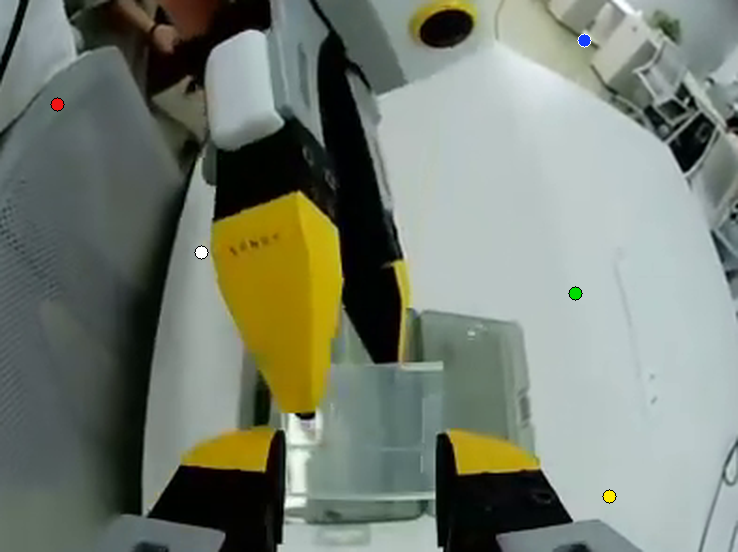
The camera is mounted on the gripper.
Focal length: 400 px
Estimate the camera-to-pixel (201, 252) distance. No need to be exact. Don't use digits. thirty-one centimetres
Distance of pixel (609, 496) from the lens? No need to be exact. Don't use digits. thirty-five centimetres
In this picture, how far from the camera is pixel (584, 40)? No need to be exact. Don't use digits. three hundred fifty-eight centimetres
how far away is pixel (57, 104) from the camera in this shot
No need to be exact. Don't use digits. seventeen centimetres
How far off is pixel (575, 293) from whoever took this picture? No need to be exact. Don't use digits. forty-five centimetres
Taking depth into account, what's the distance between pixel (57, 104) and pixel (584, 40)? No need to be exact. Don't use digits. five hundred thirteen centimetres
